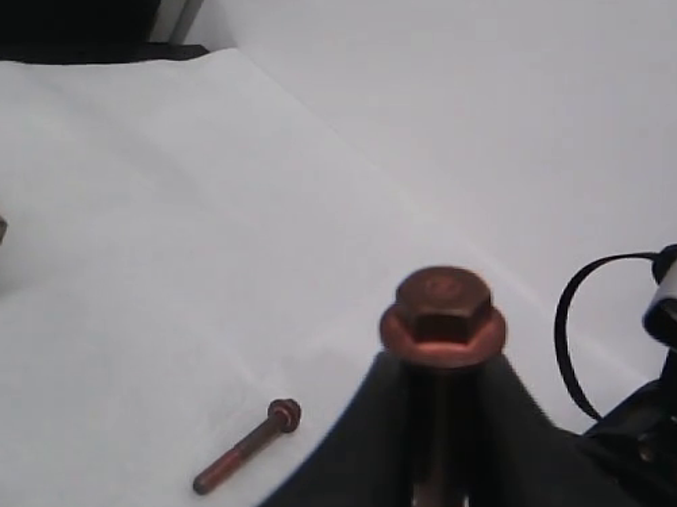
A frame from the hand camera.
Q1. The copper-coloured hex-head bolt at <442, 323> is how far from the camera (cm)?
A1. 9.5

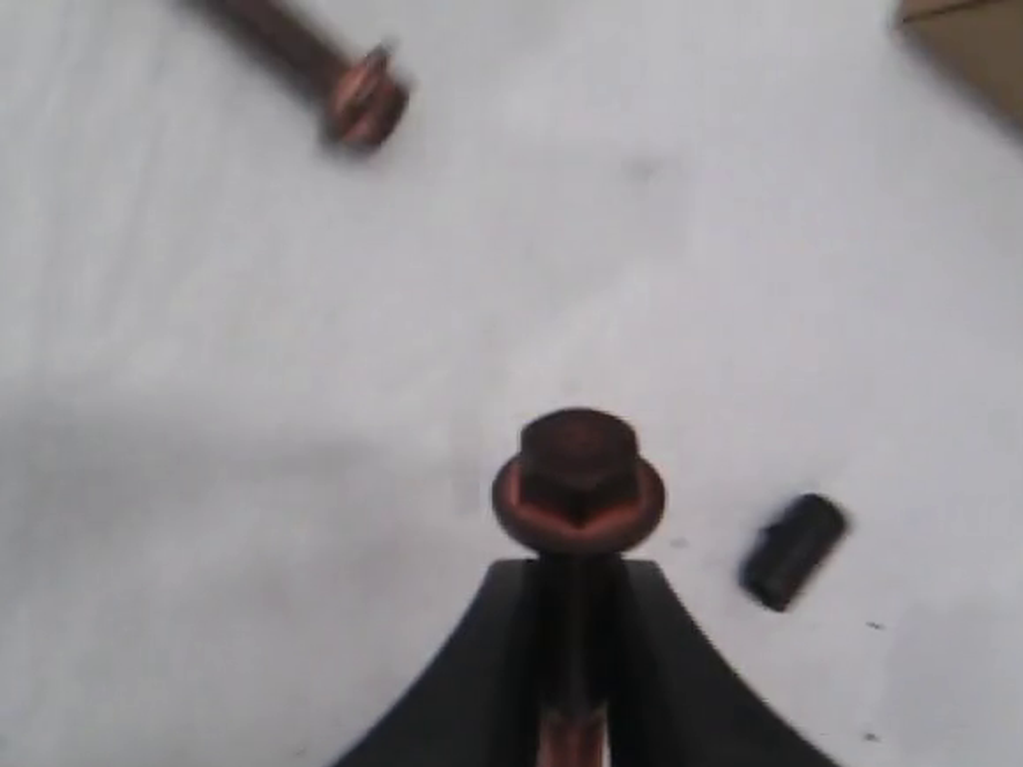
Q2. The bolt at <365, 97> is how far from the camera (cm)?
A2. 15.4

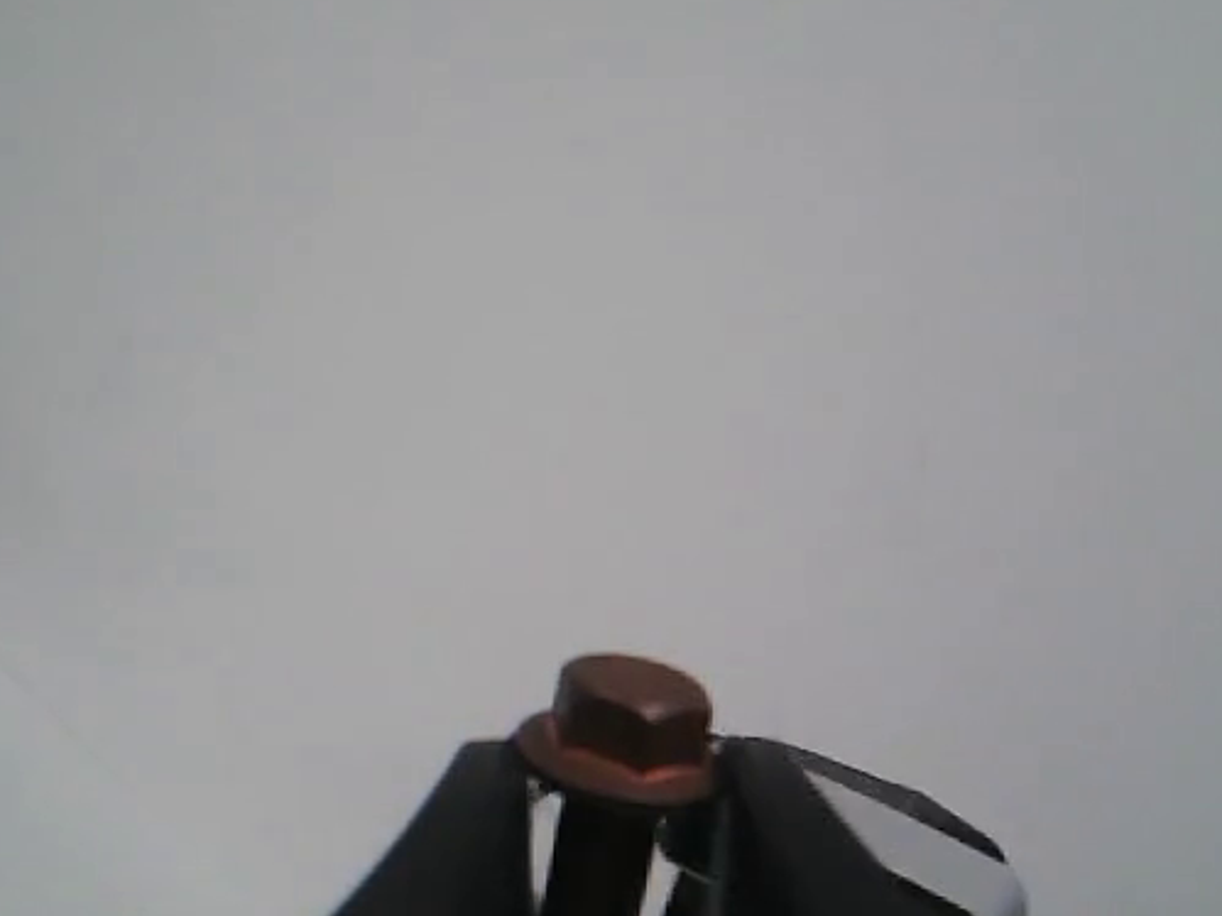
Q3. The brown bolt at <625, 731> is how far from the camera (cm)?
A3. 10.8

